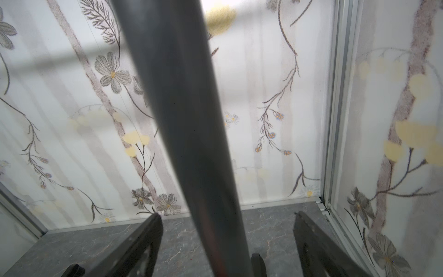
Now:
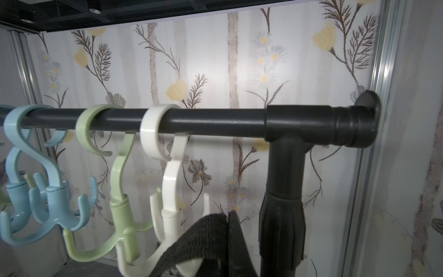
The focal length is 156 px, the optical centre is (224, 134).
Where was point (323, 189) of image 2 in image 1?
[299, 66]
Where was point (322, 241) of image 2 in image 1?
[304, 130]
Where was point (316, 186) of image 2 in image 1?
[290, 64]
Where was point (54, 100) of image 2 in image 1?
out of view
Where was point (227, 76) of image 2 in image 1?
out of view
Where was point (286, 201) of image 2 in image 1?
moved
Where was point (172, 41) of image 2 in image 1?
out of view
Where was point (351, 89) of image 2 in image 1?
out of view
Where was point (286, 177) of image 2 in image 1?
moved
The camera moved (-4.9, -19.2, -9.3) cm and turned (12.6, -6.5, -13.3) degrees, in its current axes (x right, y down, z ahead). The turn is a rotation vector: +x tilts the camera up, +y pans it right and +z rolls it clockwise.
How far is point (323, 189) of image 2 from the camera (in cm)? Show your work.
In image 1: (299, 66)
Lens distortion: small, but non-square pixels can throw off triangulation
Depth by eye ≈ 50.8 cm
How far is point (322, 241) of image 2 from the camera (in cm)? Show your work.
In image 1: (304, 130)
Lens distortion: small, but non-square pixels can throw off triangulation
Depth by eye ≈ 54.2 cm
